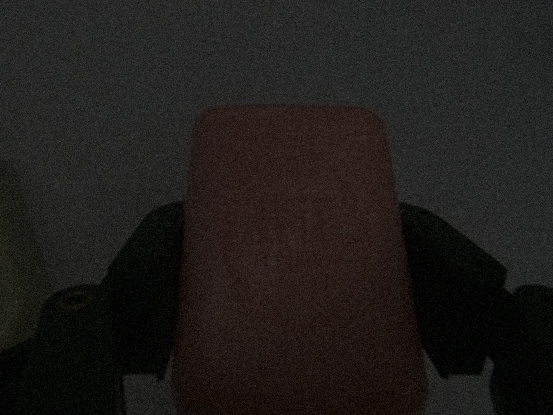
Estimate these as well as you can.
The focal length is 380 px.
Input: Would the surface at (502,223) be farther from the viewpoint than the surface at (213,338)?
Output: yes
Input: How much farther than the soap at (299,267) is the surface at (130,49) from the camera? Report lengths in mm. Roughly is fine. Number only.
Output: 174
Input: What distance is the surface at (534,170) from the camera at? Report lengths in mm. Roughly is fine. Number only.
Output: 232
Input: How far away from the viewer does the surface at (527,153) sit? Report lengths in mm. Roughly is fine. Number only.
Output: 239
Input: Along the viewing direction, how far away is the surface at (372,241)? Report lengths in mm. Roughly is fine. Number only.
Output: 78
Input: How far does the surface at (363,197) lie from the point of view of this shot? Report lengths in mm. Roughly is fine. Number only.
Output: 81
